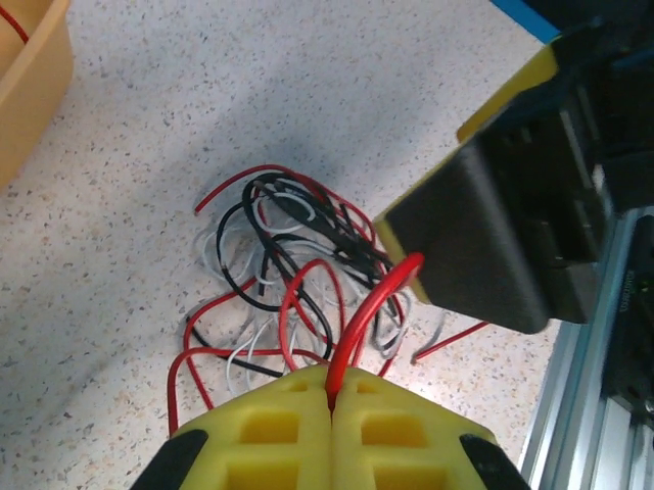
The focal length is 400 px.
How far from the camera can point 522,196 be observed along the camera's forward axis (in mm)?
101

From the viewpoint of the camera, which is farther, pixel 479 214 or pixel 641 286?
pixel 641 286

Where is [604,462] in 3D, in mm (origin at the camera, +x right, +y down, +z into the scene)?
(196, 155, 279)

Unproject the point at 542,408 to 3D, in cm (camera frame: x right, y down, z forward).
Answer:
(15.1, 11.6, 27.7)

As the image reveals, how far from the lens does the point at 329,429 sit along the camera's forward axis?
0.065 metres

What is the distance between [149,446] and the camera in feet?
0.643

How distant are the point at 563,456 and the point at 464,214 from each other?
26.1 cm

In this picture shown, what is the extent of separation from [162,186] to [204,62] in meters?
0.110

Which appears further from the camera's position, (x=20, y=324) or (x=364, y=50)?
(x=364, y=50)

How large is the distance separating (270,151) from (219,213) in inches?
2.46

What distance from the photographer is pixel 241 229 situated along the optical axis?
0.255 m

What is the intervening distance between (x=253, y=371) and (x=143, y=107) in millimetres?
187

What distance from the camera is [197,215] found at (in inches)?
9.81

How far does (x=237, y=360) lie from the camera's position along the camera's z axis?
22.3 cm

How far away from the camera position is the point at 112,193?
0.778 feet

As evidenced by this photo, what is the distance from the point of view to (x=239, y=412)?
0.227ft

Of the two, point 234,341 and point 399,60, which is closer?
point 234,341

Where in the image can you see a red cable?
(373, 307)
